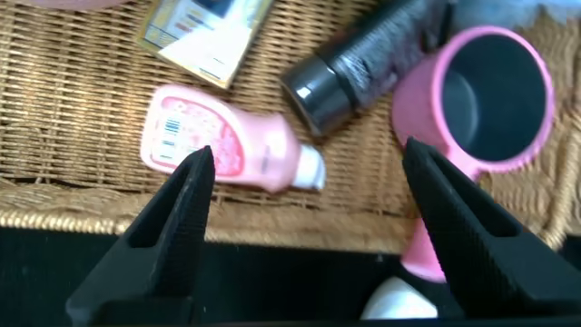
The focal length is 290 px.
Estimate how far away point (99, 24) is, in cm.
18.0
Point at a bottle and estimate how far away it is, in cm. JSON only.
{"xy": [263, 159], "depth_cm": 18.5}
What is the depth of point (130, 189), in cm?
19.7
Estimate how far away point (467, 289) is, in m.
0.081
